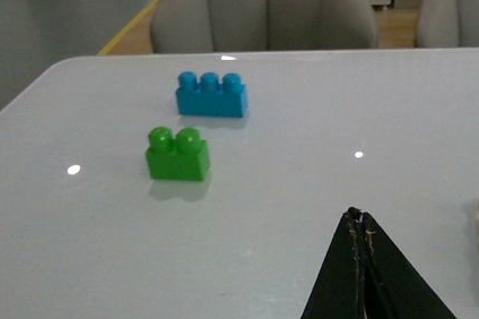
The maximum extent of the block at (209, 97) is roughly 9.9 centimetres.
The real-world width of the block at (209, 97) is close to 6.1 centimetres.
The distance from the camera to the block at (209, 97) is 63.0 centimetres.
